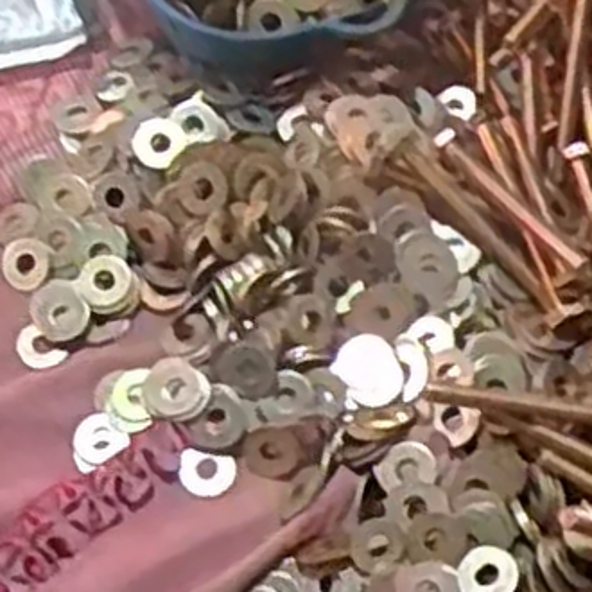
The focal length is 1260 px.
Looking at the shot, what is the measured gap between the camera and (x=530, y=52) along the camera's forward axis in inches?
24.52

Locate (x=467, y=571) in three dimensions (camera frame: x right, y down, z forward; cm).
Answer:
(7.0, 11.3, 51.4)

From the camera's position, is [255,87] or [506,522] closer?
[506,522]

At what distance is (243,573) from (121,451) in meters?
0.078

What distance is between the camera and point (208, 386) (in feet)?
1.844

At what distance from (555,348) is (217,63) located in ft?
0.687

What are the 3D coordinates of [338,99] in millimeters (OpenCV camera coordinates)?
(20, -94, 606)

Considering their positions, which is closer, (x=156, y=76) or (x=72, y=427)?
(x=72, y=427)

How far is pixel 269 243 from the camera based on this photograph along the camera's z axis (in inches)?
22.90

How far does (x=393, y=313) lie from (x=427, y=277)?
0.022m

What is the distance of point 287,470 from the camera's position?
0.551m

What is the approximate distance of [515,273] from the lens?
57.9 centimetres

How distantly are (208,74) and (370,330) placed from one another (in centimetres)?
14.8

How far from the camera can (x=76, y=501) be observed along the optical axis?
540mm

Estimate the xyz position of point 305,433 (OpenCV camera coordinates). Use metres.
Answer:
(0.004, 0.061, 0.556)

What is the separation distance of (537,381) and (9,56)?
0.303m

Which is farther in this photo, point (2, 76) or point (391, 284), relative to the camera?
point (2, 76)

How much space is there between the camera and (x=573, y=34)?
61.6cm

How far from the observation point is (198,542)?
0.534 m

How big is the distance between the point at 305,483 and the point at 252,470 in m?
0.025

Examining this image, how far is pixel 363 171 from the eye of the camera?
58.6 cm
